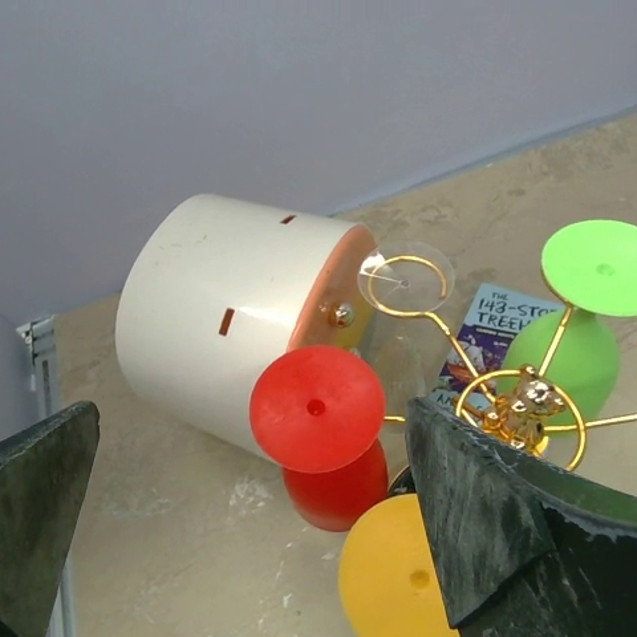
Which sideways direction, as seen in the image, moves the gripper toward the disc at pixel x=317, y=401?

Right

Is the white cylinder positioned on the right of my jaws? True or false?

False

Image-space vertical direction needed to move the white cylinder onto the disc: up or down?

Down

